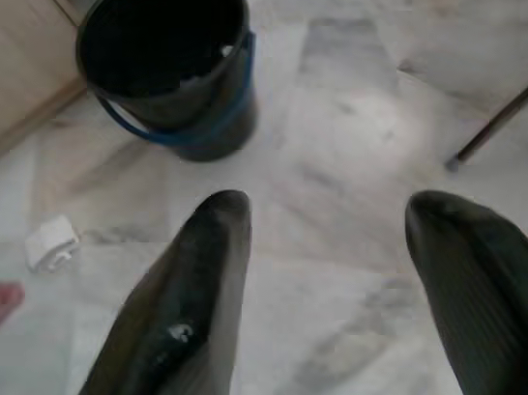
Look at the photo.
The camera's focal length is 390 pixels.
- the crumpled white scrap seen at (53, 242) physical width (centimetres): 10.9
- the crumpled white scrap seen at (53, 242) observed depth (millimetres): 798
